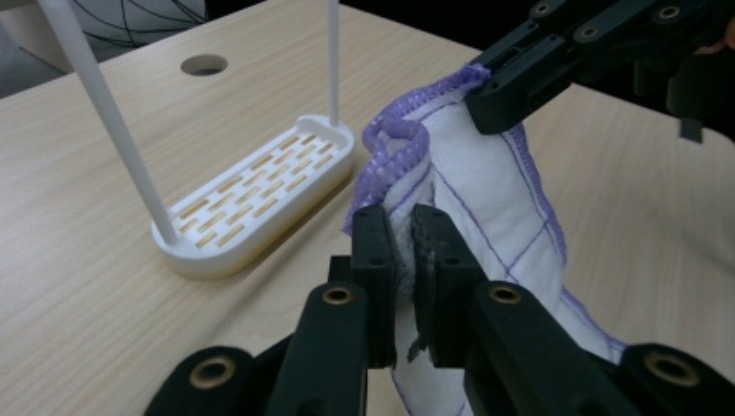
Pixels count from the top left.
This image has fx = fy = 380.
[INFO] true distance the cloth at 486,195 to the surface at 269,207 (centimetres): 16.9
[INFO] the cloth at 486,195 depth (centimetres): 13.7
[INFO] the surface at 474,160 z-depth (centimetres): 14.3
